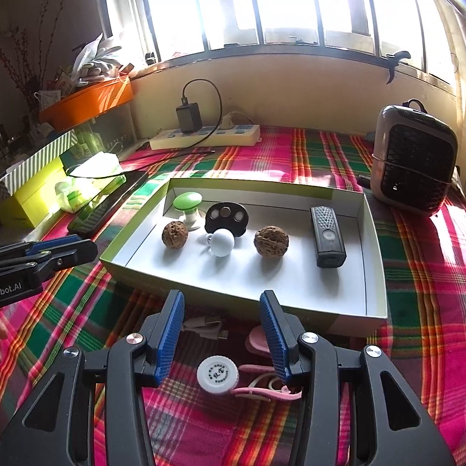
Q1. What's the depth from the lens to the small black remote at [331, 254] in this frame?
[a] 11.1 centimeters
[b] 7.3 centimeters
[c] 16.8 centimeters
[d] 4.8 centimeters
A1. c

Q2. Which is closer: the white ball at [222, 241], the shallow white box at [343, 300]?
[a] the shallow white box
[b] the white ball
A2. a

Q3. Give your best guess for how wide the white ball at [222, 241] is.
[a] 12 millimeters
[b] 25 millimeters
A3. b

